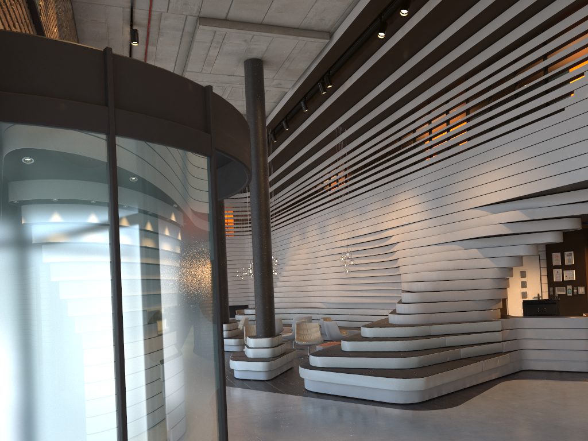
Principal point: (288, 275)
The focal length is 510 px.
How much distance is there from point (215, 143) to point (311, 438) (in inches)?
144

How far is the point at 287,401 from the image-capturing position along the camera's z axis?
7282mm

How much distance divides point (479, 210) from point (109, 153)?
780cm

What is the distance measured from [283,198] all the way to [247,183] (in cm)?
1608

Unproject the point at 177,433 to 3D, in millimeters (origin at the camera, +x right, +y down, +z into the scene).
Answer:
(-542, 778, 2483)

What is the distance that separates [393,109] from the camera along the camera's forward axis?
1113 centimetres

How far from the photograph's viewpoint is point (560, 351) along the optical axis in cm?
851

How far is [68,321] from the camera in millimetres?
2165

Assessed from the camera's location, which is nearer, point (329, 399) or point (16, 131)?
point (16, 131)

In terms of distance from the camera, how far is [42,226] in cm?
213

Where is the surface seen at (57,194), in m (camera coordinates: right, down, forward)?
(-0.99, -0.35, 2.16)

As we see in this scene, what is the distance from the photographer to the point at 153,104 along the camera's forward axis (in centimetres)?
248

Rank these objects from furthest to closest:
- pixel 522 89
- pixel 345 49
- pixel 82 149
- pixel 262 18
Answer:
pixel 345 49 > pixel 262 18 > pixel 522 89 > pixel 82 149

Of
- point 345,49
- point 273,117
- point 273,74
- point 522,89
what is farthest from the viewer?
point 273,117

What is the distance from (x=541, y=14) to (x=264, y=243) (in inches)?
221

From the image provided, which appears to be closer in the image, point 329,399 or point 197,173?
point 197,173

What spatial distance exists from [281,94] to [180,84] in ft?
32.2

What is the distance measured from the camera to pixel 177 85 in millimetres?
2606

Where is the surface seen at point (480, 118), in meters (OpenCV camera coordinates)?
(3.30, -2.69, 8.70)

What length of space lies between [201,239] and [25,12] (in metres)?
2.40

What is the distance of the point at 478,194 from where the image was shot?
8810 mm

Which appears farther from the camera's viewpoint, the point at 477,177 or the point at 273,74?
the point at 273,74

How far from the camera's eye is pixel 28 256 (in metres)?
2.10
